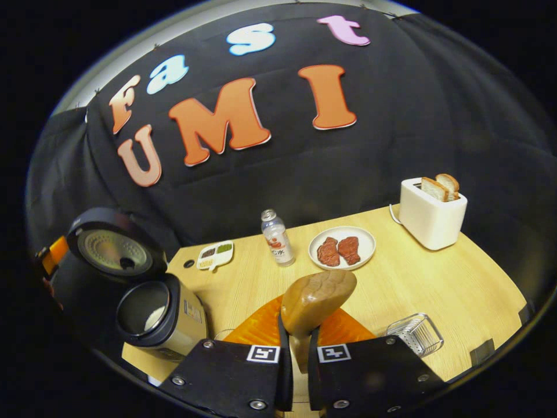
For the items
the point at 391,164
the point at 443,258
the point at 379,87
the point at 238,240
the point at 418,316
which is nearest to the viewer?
the point at 418,316

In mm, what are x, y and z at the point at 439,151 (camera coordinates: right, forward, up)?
(732, 574, 314)

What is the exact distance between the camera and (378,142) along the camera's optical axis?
614 mm

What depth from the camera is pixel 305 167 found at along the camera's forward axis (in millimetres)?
692

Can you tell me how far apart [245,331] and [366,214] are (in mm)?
727

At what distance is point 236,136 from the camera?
2.092ft

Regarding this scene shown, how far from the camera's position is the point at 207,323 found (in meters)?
0.39

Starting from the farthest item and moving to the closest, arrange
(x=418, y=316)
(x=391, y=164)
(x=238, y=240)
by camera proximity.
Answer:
(x=238, y=240)
(x=391, y=164)
(x=418, y=316)

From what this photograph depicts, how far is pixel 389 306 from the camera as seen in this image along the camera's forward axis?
295mm

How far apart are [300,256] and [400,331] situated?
1.309ft

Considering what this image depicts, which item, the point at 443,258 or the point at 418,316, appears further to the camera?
the point at 443,258

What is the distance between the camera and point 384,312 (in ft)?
0.94

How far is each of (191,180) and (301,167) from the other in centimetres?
46.3

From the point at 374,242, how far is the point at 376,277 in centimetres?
13.4

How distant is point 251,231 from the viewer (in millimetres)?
848

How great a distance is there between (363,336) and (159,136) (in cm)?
86.2

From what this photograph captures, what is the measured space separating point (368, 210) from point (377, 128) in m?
0.41

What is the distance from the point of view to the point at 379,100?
20.69 inches

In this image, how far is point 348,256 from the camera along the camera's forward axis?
19.20 inches

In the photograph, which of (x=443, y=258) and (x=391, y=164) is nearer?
(x=443, y=258)

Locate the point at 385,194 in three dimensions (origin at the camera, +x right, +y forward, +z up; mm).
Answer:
(472, 725, 77)

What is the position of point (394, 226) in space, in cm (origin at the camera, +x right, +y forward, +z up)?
(40.8, 56.0, -7.0)

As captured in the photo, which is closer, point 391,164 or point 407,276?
point 407,276
